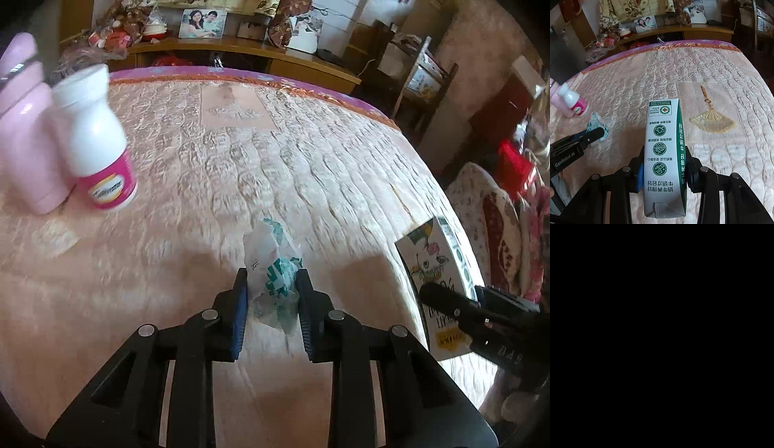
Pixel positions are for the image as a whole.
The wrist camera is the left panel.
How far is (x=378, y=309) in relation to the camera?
0.501 ft

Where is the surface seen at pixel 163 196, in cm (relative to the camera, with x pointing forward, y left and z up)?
(15.9, 9.0, 2.4)

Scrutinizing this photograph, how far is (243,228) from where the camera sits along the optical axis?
16.3 centimetres

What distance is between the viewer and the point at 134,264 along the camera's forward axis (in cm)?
12.2

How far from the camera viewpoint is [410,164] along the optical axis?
33.4 cm

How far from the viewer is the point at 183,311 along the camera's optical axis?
117mm

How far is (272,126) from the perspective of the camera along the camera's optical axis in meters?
0.259

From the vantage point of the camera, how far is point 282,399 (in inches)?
3.90

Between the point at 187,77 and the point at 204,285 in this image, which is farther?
the point at 187,77

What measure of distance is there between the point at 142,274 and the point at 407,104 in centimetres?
149.1

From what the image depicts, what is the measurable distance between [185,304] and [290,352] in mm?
75

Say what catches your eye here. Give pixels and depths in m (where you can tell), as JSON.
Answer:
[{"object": "pink flask", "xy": [24, 137]}, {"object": "crumpled white-and-green wrapper", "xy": [272, 275], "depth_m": 0.103}, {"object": "white pill bottle", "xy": [96, 137]}, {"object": "bed", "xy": [309, 155], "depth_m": 0.242}, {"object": "wooden shelf", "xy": [240, 48], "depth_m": 0.803}]

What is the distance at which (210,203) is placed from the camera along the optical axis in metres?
0.168

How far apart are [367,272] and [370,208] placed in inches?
3.29

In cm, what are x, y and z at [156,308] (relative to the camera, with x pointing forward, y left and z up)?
(11.2, 7.3, -5.3)

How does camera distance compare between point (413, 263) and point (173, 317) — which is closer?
point (173, 317)

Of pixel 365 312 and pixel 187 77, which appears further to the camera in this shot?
pixel 187 77

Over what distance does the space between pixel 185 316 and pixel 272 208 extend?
0.111 m
